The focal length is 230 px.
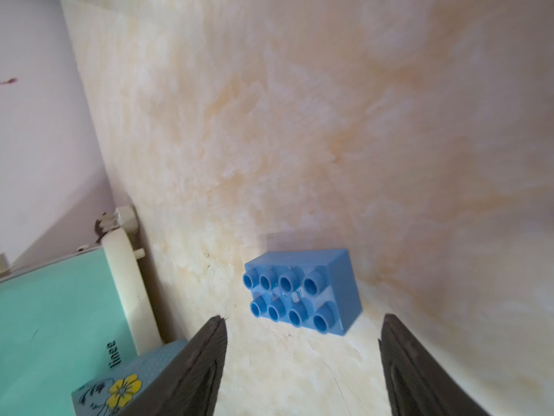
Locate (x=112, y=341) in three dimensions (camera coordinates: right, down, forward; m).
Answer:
(-0.194, 0.149, 0.305)

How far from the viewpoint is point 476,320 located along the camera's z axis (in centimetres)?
8.0

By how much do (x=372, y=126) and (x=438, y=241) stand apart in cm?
4.9

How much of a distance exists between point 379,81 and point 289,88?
1.83 inches

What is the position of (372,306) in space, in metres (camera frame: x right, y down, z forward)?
(0.047, 0.045, 0.111)

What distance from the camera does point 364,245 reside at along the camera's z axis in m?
0.106

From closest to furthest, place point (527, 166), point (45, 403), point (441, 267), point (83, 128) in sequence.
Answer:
point (527, 166) → point (441, 267) → point (45, 403) → point (83, 128)

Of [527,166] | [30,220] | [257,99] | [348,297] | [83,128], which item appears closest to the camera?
[527,166]

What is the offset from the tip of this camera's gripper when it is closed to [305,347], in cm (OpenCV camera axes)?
(1.0, 3.7, 5.6)

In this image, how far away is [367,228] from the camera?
0.103 metres

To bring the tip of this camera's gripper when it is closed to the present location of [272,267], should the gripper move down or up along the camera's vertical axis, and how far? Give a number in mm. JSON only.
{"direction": "up", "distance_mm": 18}

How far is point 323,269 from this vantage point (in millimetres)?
102

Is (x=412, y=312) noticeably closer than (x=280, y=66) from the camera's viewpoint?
Yes

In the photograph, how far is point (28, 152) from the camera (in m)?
0.407

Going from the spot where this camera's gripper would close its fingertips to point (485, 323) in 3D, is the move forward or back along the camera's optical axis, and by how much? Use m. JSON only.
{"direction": "back", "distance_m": 0.018}

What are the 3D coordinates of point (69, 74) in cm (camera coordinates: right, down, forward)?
(-36.5, -22.3, 44.4)

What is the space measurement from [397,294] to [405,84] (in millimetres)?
81

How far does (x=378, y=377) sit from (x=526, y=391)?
58 mm

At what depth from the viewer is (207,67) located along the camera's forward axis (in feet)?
0.524

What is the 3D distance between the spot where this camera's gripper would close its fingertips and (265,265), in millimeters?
40

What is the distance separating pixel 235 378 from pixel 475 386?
0.210 metres

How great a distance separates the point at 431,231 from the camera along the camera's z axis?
8.4 cm

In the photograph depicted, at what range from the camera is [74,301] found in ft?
0.961

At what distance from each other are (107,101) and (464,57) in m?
0.392

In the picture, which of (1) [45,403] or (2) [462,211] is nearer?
(2) [462,211]

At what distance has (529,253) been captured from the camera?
6.6cm

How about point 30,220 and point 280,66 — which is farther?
point 30,220
